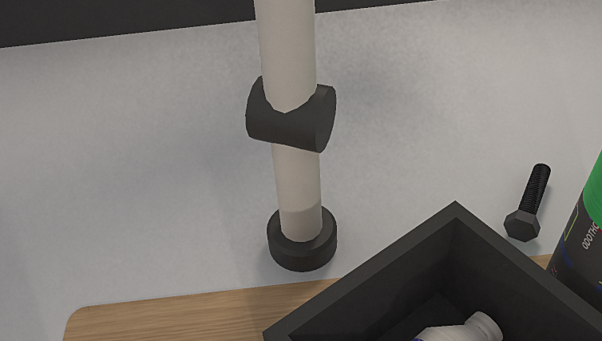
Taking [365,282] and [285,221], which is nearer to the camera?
[365,282]

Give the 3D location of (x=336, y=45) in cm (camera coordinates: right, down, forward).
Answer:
(5.7, -20.0, 86.5)

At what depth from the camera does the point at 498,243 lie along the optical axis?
432 mm

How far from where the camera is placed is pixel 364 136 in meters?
0.711

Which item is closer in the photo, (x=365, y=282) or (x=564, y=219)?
(x=365, y=282)

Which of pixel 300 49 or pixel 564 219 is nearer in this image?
pixel 300 49

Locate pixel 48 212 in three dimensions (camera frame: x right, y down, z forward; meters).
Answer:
(-0.299, 0.049, 0.647)

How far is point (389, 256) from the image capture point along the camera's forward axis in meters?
0.429

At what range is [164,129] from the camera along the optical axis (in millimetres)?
742

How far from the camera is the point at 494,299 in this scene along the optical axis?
0.463 metres

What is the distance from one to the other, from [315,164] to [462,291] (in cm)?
17.9

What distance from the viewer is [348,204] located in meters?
0.631

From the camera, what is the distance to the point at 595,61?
0.800 metres

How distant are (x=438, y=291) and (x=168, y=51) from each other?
1.910 feet

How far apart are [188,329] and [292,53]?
0.957 feet

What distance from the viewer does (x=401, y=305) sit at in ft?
1.624

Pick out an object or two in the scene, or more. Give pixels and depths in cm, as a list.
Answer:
- bolt [528, 207]: 58.1 cm

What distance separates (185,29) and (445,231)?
637 millimetres
